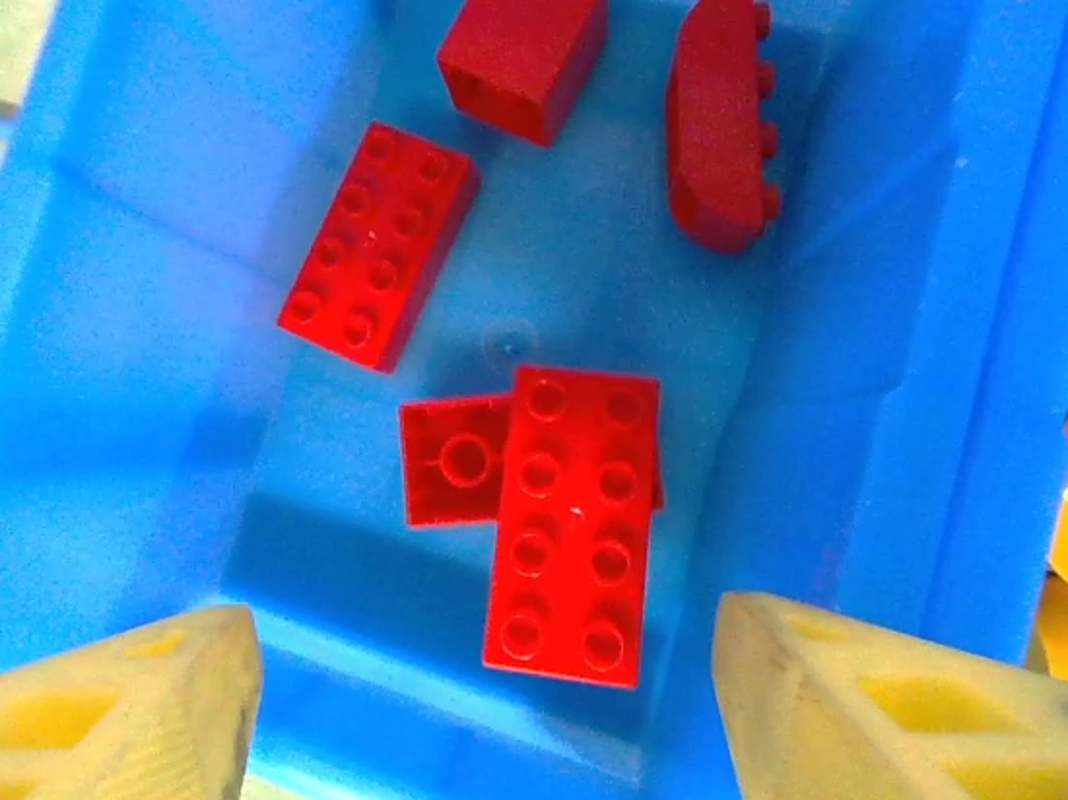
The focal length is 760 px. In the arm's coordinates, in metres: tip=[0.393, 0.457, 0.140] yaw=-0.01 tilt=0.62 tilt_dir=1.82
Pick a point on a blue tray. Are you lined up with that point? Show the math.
Blue tray: at (127, 455)
Going straight down, the gripper lands at: (548, 555)
Offset right in the image: about -0.087 m
Offset up in the image: about 0.024 m
Image right, in the arm's axes = (cos(yaw), sin(yaw)) = (cos(-0.01), sin(-0.01)) = (1.000, -0.010)
Image up, in the arm's axes = (-sin(yaw), cos(yaw)) = (0.010, 1.000)
Move = offset right * image right + offset up * image up = -0.087 * (1.000, -0.010) + 0.024 * (0.010, 1.000) = (-0.087, 0.025) m
Goal = tip + move = (0.393, 0.457) + (-0.087, 0.025) = (0.306, 0.482) m
Distance to move = sqrt((-0.087)^2 + 0.025^2) = 0.091 m
Lined up (within 0.02 m)? 0.091 >= 0.02, so no
